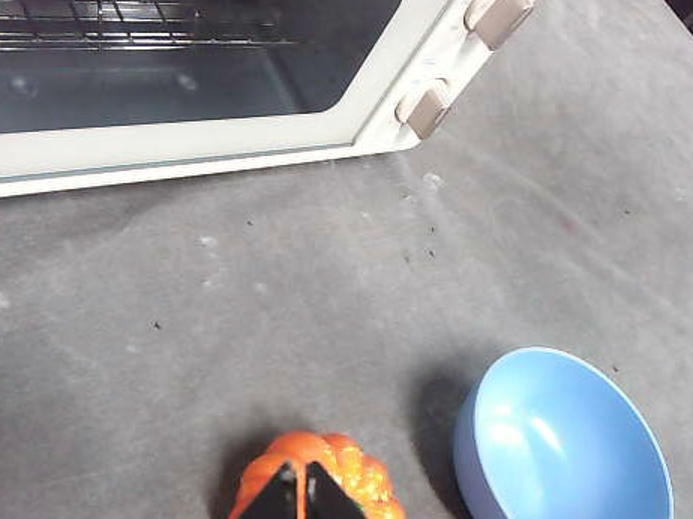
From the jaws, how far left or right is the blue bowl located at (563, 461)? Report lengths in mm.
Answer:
168 millimeters to the right
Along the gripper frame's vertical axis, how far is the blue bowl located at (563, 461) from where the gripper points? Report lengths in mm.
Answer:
170 millimeters down
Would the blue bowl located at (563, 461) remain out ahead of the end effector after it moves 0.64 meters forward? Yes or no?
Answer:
no
